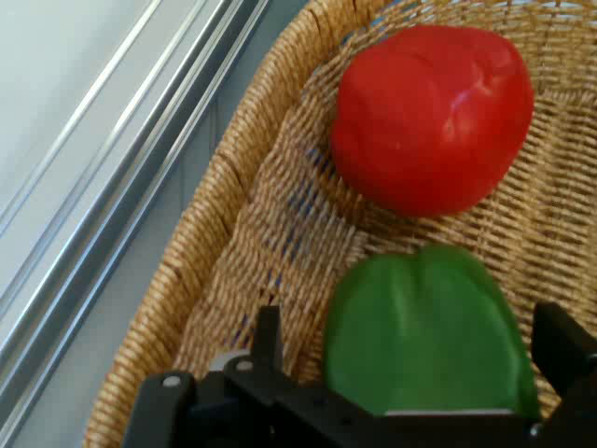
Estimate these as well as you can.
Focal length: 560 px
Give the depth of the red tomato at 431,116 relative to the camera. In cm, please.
about 19.8 centimetres
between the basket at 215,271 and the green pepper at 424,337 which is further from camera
the basket
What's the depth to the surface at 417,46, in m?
about 0.211 metres
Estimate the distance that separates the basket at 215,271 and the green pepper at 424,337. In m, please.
about 0.079 metres
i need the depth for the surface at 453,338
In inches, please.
about 6.6 inches
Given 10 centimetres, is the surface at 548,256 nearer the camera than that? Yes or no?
no
